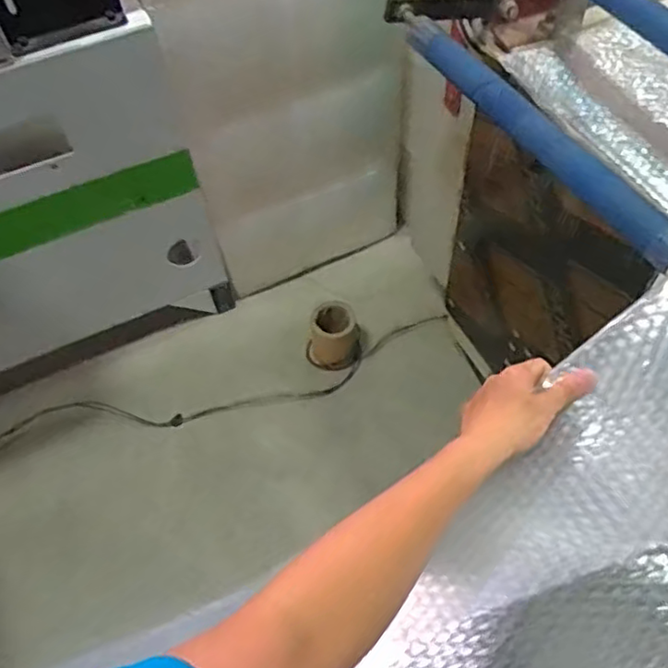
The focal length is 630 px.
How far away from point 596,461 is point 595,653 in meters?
0.139

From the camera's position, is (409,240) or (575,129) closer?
(575,129)

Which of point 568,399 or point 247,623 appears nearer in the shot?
point 247,623

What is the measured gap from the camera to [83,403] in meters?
1.430

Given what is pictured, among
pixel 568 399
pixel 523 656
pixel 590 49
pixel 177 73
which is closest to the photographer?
pixel 523 656

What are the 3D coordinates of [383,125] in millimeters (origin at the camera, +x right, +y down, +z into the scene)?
(107, -453, 1381)

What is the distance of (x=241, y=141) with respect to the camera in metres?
1.264

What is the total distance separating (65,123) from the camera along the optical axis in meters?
1.093

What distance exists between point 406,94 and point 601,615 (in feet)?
3.687

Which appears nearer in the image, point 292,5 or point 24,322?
point 292,5

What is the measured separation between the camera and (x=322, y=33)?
1.160 m

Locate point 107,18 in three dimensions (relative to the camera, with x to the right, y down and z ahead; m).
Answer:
(-0.342, -0.475, 0.958)

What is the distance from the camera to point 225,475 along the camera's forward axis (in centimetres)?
138.4

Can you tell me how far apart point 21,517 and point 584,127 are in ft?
4.089

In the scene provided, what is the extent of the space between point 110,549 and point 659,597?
44.22 inches

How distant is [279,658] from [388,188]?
127.4cm

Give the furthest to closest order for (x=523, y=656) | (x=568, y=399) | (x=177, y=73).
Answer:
(x=177, y=73) > (x=568, y=399) > (x=523, y=656)

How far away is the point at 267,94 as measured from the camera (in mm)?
1209

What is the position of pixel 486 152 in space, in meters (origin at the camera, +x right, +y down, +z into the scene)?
(0.219, -0.260, 0.912)

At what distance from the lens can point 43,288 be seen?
127.5cm

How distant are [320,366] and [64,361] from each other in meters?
0.594

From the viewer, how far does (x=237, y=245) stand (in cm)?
145.0

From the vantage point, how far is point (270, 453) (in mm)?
1405
